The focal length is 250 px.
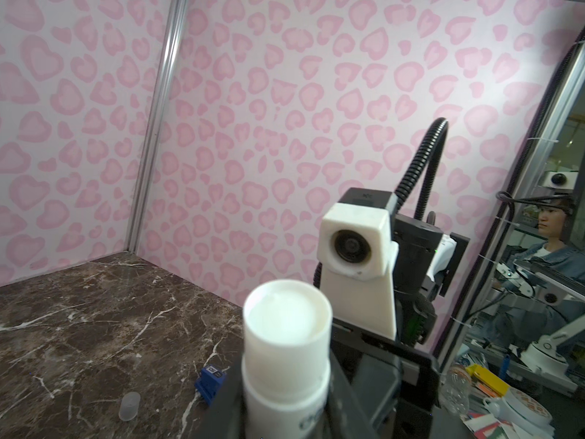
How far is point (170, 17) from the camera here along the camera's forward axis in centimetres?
72.3

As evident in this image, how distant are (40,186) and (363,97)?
2.711 feet

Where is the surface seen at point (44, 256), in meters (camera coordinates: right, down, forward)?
(-0.628, 0.088, 0.595)

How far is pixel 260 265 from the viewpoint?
0.787 meters

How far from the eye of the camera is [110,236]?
0.765 meters

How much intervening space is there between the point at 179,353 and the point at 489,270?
0.750 m

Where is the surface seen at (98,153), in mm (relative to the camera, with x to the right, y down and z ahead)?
(-530, -170, 650)

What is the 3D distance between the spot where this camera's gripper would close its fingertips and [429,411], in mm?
109

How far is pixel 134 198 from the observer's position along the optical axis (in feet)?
2.642

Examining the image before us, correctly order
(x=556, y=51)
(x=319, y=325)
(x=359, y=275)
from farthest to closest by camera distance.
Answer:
(x=556, y=51)
(x=359, y=275)
(x=319, y=325)

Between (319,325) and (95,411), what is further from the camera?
(95,411)

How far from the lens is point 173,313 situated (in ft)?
2.002

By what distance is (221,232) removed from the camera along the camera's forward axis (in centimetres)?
80.2

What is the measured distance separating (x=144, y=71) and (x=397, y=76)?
2.354ft

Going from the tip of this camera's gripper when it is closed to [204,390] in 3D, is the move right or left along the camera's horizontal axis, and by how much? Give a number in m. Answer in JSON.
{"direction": "left", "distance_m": 0.156}

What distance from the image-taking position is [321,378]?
0.216 ft

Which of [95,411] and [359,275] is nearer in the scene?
[359,275]

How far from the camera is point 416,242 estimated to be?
19.9 centimetres

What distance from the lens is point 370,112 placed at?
0.684 metres

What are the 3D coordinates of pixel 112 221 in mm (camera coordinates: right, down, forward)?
(-571, 7, 757)

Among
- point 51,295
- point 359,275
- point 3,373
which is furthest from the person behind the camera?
point 51,295

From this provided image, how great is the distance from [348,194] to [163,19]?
88.8 centimetres

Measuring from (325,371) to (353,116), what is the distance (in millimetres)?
715

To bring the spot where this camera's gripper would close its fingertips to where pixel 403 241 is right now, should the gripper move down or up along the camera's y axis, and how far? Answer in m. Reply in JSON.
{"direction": "up", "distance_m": 0.034}

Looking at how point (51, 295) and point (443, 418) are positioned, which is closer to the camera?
point (51, 295)

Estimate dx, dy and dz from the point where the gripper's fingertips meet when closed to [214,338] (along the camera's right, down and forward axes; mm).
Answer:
(-183, 216, 489)

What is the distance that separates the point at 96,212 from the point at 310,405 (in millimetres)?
857
